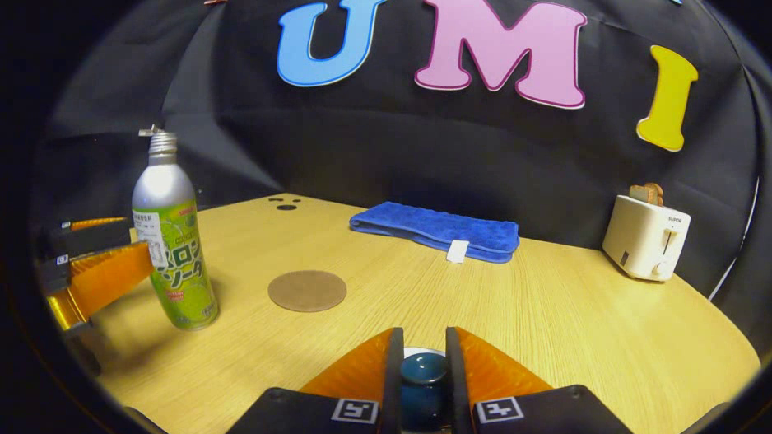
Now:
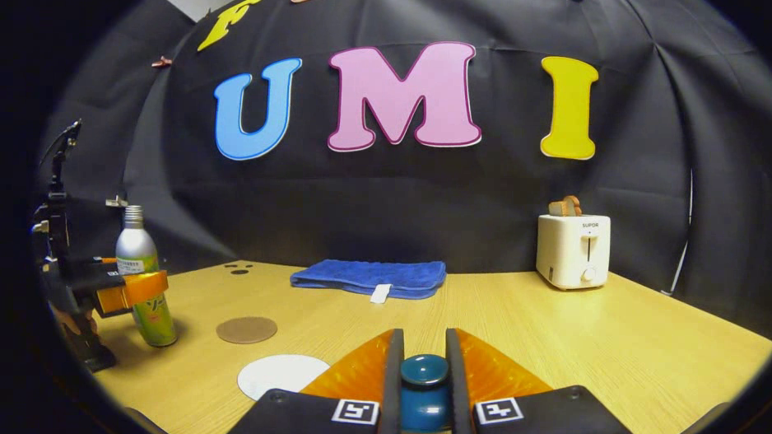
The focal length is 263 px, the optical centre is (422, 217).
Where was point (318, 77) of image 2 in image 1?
[409, 11]
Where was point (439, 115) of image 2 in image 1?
[544, 72]
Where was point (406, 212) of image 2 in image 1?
[490, 165]
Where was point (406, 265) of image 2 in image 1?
[478, 221]
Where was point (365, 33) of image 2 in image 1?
out of view
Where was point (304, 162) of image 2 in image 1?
[382, 94]
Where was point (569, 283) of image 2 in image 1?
[640, 273]
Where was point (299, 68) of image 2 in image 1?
[387, 1]
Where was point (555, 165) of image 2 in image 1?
[644, 150]
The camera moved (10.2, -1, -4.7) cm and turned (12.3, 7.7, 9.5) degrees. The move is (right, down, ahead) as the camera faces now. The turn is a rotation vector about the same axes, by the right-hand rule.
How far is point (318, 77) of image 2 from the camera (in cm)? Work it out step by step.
Match in image 1: (409, 11)
Lens distortion: too large to triangulate
Depth ≈ 57.5 cm
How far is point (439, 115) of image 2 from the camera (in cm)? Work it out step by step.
Match in image 1: (544, 72)
Lens distortion: too large to triangulate
Depth ≈ 58.7 cm
